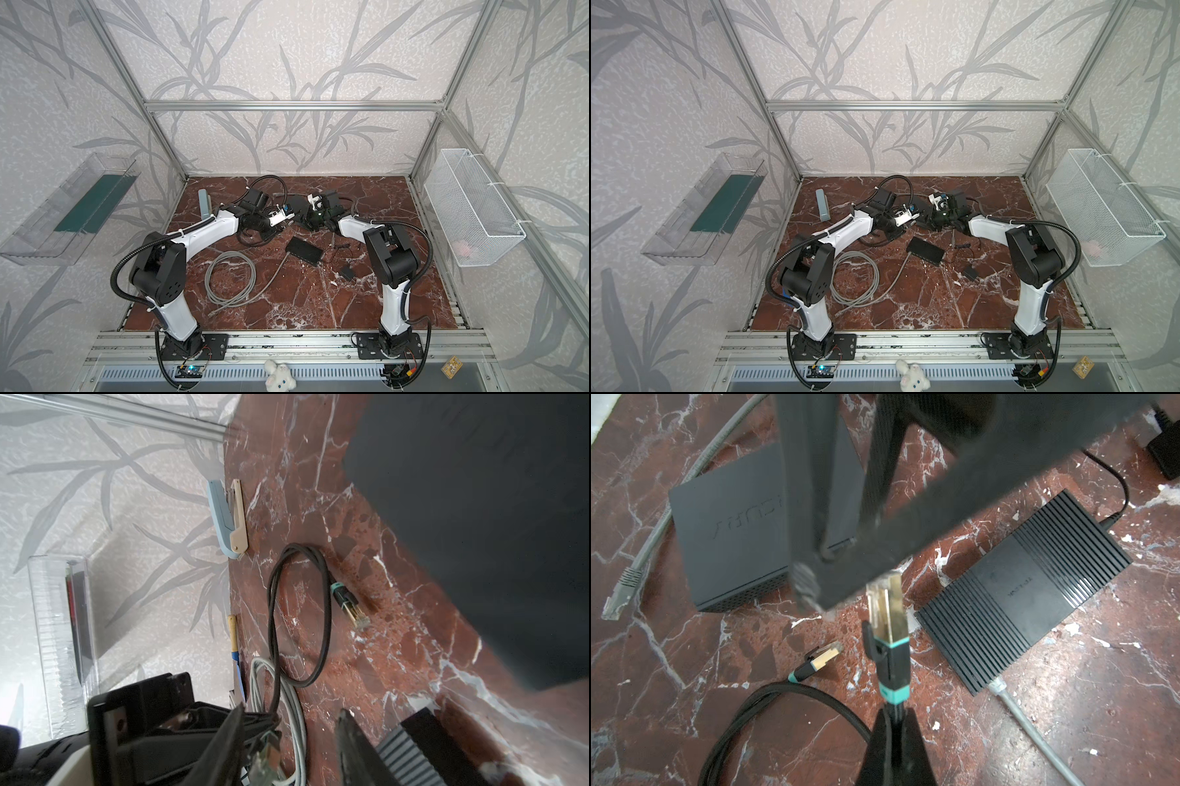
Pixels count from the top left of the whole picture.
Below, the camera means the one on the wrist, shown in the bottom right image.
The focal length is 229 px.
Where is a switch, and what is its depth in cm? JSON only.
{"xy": [1025, 589], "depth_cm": 15.8}
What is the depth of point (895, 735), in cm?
8.0
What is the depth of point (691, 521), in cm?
18.6
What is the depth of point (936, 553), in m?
0.194
